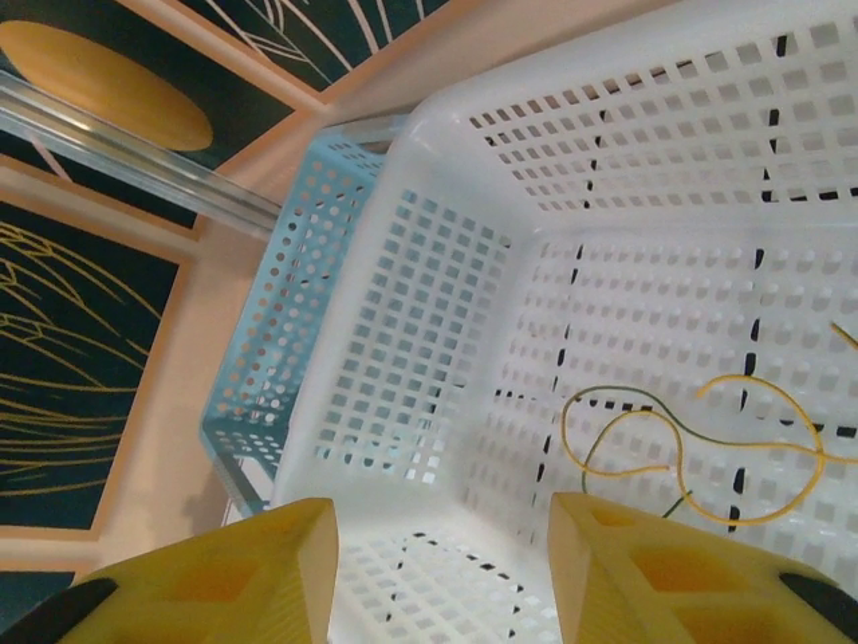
[request] how much distance between gripper fingers and the white basket at (443, 336)
A) 14.0 cm B) 23.5 cm
[reply] B) 23.5 cm
